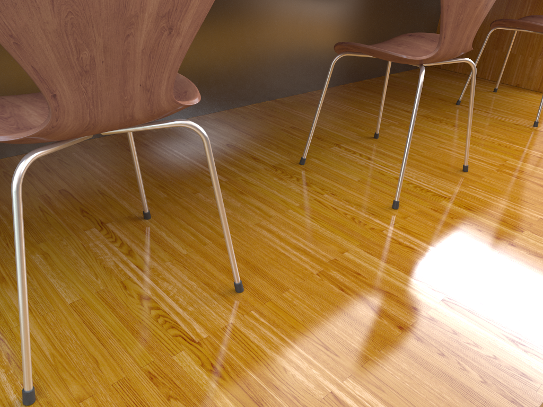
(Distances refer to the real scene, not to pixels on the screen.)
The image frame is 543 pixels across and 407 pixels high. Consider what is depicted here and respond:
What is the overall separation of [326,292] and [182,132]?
966mm

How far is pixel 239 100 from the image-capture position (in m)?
2.00

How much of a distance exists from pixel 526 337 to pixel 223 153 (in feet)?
3.35

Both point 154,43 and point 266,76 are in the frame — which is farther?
point 266,76

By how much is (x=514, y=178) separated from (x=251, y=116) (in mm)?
993

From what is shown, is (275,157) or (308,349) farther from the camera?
(275,157)

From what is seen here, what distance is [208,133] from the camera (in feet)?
5.63

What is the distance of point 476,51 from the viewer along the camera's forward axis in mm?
2725

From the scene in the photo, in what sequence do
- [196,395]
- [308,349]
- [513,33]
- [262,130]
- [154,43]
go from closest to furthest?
1. [154,43]
2. [196,395]
3. [308,349]
4. [262,130]
5. [513,33]

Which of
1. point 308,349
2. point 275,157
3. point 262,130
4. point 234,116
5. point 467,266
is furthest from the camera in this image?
point 234,116

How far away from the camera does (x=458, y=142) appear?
179cm

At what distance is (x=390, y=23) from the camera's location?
2.51 meters

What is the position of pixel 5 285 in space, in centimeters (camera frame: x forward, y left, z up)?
(93, 53, -16)

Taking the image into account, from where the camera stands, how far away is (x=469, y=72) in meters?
2.79

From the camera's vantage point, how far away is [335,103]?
2.14 m

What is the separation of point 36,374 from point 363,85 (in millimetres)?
2110

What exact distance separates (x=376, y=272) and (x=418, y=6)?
2106mm

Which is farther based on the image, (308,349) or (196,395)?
(308,349)

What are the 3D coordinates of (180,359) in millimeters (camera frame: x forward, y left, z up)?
(796, 155, -264)

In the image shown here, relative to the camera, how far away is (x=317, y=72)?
89.2 inches

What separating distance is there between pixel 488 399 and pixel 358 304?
0.91ft

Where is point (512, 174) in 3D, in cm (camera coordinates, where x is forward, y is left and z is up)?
(156, -80, 10)

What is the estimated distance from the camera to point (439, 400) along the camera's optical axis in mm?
754
